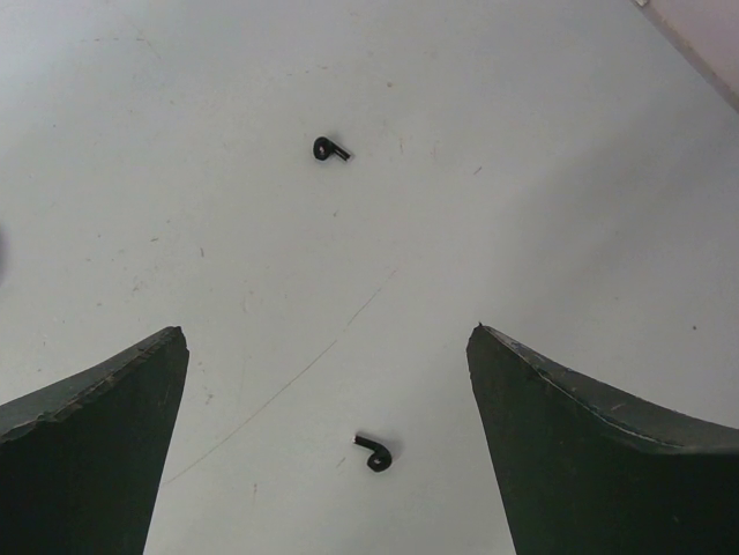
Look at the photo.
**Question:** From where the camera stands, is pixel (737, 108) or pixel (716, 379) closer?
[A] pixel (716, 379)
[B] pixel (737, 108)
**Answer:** A

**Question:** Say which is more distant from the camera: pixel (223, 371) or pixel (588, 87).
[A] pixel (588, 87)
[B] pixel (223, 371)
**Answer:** A

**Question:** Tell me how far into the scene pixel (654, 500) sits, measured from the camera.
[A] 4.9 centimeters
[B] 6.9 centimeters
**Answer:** B

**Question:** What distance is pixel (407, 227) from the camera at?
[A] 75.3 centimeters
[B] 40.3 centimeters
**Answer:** B

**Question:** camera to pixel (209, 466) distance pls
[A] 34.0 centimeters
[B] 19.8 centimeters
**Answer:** A

